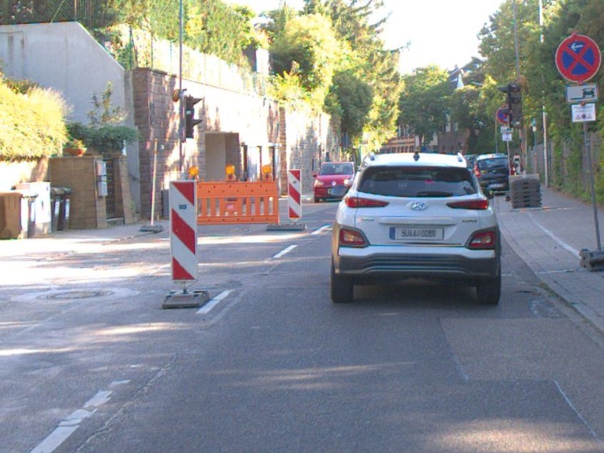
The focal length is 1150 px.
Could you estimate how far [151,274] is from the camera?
15.9 metres

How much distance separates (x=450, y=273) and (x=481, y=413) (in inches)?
176

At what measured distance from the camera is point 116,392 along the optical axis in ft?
25.2

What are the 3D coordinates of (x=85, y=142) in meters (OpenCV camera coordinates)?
(-5.37, -2.00, 28.76)

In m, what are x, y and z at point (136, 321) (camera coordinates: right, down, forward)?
(-1.57, 0.86, 11.10)

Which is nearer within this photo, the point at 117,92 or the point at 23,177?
the point at 23,177

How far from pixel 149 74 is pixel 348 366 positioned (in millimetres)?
23080

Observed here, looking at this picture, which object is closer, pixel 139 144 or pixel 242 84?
pixel 139 144

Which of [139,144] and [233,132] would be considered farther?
[233,132]

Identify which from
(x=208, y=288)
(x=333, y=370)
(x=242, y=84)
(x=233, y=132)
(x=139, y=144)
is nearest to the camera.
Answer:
(x=333, y=370)

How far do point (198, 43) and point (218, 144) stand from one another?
378 centimetres

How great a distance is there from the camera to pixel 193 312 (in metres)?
11.8

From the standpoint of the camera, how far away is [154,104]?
30.9 meters

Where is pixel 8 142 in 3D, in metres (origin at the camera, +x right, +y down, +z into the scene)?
(-5.74, -1.57, 22.72)

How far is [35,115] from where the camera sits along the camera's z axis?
24.5 metres

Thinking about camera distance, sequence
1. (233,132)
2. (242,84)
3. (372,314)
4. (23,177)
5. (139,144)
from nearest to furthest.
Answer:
(372,314)
(23,177)
(139,144)
(233,132)
(242,84)

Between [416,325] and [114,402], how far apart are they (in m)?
3.83

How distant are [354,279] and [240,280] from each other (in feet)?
9.81

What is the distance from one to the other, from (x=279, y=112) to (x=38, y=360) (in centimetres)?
4195

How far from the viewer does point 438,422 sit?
663 cm

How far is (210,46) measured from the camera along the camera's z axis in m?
41.6

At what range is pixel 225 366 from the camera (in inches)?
335

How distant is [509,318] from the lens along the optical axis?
10885 mm
